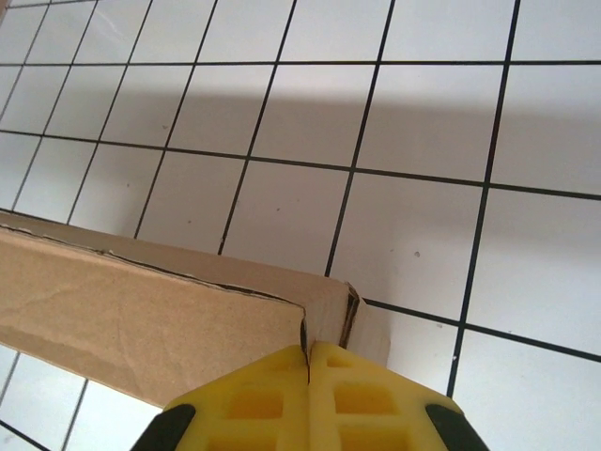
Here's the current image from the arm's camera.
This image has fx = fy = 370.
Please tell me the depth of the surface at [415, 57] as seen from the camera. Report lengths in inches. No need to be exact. About 12 inches
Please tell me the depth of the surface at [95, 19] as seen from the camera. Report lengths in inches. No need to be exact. About 19 inches
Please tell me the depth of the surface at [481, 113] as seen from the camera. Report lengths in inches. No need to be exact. About 11 inches
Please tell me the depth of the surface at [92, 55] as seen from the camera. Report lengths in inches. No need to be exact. About 18 inches
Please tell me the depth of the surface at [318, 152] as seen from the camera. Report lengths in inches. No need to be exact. About 12 inches
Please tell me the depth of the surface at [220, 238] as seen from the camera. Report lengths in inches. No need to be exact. About 13 inches
